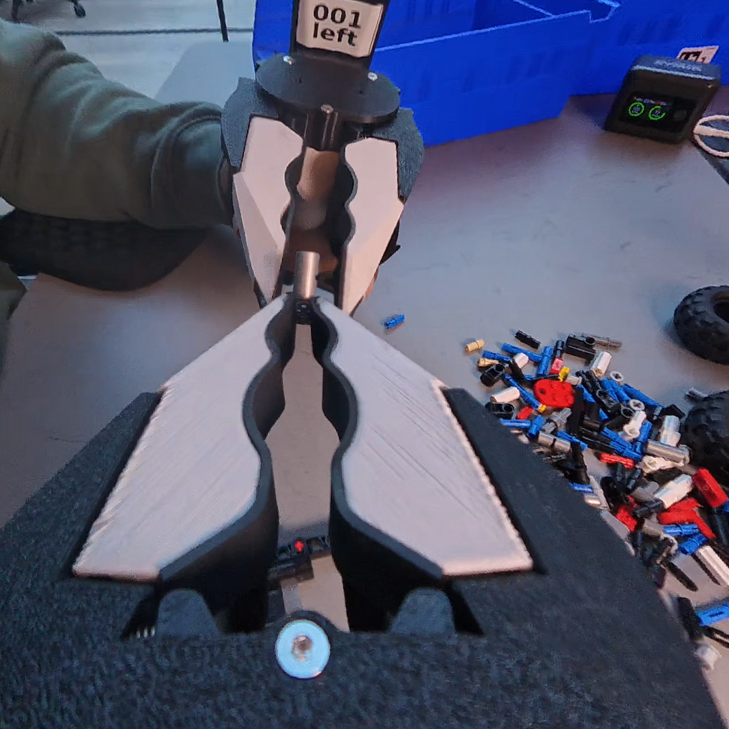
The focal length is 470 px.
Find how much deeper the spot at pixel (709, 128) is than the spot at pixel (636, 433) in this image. About 8 inches.
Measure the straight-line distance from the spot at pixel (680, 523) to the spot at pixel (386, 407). About 9 inches.
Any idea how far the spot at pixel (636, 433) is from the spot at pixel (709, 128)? About 15 inches.
